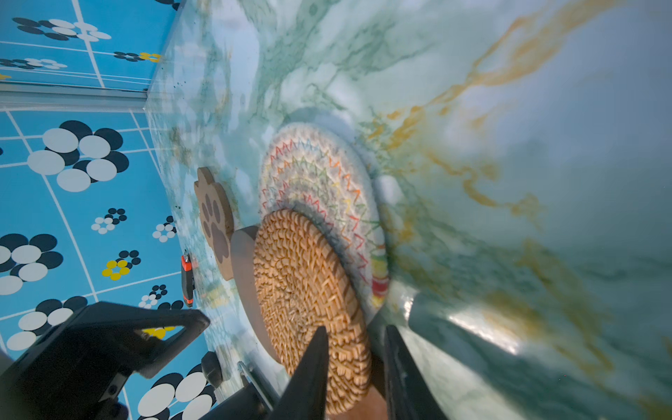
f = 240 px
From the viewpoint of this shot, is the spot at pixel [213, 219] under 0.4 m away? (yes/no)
Yes.
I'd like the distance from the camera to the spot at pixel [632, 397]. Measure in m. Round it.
Looks like 0.05 m.
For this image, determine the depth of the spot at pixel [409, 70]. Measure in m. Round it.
About 0.07 m.
